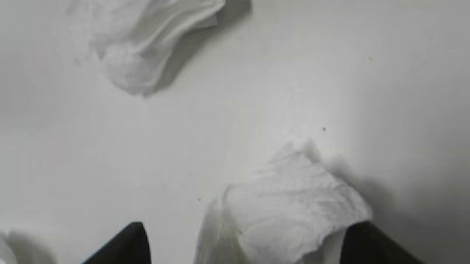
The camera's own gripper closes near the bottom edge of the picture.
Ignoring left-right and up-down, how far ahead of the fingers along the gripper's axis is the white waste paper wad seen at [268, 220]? 29 mm forward.
